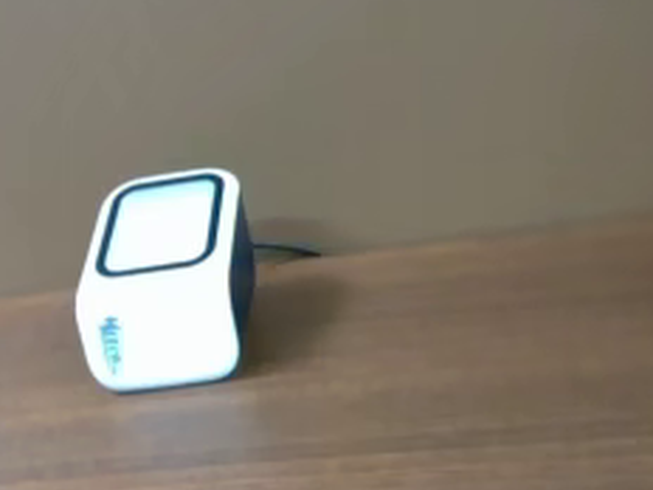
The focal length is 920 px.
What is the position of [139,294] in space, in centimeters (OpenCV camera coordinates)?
(-10.2, 2.7, 50.3)

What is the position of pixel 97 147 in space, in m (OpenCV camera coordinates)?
(-0.156, -0.066, 0.633)

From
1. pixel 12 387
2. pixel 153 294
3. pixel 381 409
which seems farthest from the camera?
pixel 12 387

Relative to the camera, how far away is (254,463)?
1.432 ft

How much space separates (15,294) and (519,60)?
1.322 ft

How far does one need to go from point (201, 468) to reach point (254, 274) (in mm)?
169

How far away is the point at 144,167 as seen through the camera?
636 millimetres

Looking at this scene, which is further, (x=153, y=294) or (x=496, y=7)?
(x=496, y=7)

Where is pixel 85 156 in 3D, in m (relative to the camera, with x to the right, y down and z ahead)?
(-0.165, -0.061, 0.638)

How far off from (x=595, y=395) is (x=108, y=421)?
10.15 inches

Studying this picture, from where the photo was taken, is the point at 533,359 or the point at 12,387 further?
the point at 12,387

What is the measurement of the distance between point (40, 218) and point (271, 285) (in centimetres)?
18.0

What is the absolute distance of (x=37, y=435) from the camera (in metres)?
0.502

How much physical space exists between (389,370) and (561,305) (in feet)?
0.353

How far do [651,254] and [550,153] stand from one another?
3.74 inches

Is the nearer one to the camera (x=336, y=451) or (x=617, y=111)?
(x=336, y=451)

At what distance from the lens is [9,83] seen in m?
0.621

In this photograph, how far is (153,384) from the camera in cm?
51.7

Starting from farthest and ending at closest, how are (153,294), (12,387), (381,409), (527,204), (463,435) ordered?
(527,204) → (12,387) → (153,294) → (381,409) → (463,435)

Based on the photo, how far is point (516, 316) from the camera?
0.515 metres

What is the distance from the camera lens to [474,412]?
0.440 m

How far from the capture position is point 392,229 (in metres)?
0.632

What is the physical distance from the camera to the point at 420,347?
506 mm
